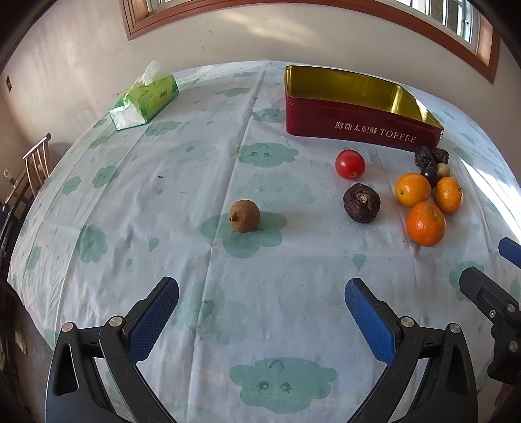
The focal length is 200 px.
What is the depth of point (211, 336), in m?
0.119
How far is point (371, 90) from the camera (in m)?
0.288
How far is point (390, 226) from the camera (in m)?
0.155
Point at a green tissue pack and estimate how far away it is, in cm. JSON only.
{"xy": [154, 88], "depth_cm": 28.5}
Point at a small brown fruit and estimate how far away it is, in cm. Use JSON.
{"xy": [245, 213], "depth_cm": 14.7}
